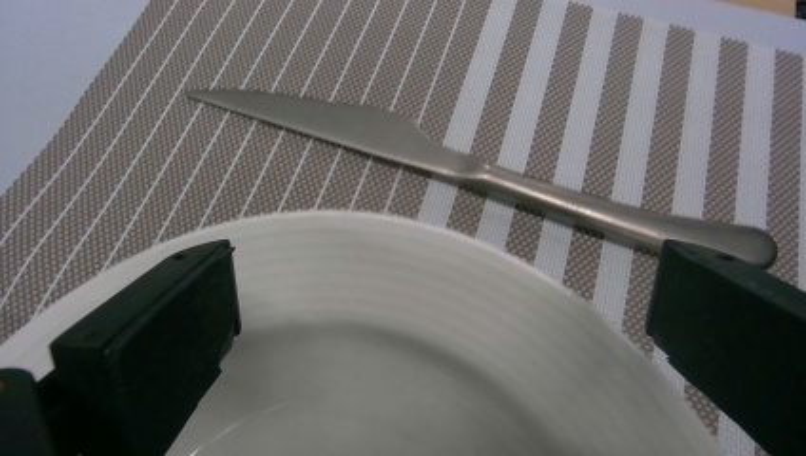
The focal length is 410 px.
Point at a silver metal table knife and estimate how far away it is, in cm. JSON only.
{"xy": [457, 168], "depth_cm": 16.1}
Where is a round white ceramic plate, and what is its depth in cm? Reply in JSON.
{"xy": [400, 323], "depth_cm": 11.4}
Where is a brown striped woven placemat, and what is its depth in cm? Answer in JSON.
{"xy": [314, 56], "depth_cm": 18.1}
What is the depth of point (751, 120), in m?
0.169
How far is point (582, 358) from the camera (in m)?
0.108
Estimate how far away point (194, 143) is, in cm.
16.6
